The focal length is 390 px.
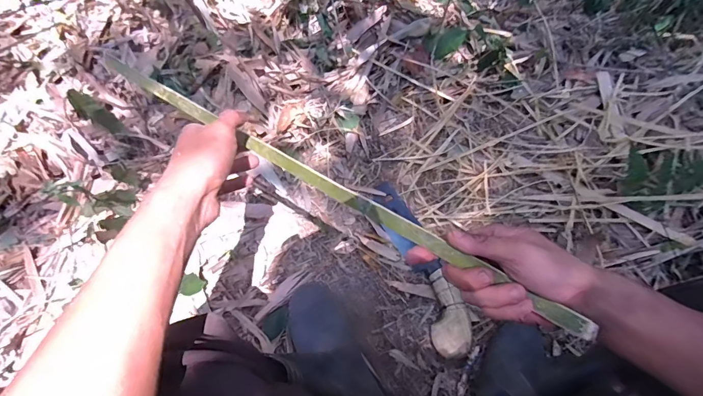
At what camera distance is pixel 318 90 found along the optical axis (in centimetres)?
95.5

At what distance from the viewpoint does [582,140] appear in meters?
0.927

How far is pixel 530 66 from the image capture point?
3.410 feet

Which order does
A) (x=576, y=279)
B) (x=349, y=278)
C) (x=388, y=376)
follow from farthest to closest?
(x=349, y=278), (x=388, y=376), (x=576, y=279)

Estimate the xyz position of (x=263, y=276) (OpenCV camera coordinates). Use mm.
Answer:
(-170, 151, 750)

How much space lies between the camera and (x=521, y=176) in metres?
0.889

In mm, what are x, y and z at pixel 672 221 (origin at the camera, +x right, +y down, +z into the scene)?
(674, 49, 817)

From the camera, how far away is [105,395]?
221 mm

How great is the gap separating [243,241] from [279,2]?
0.615 metres

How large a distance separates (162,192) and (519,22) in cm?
120.6

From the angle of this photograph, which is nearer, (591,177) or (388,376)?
(388,376)

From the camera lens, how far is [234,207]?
2.700ft

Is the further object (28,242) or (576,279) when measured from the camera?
(28,242)

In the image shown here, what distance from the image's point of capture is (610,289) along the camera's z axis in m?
0.317

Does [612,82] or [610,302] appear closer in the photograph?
[610,302]

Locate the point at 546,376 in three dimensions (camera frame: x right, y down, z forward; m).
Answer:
(0.255, 0.232, 0.508)

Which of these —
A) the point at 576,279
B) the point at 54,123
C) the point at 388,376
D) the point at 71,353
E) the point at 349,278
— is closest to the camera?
the point at 71,353

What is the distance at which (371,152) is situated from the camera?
90.2 cm

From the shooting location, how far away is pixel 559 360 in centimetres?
49.9

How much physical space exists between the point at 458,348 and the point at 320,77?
679 millimetres

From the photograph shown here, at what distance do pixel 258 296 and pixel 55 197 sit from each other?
1.548 ft

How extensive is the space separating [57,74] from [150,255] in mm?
869

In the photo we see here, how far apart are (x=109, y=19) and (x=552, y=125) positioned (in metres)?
1.133
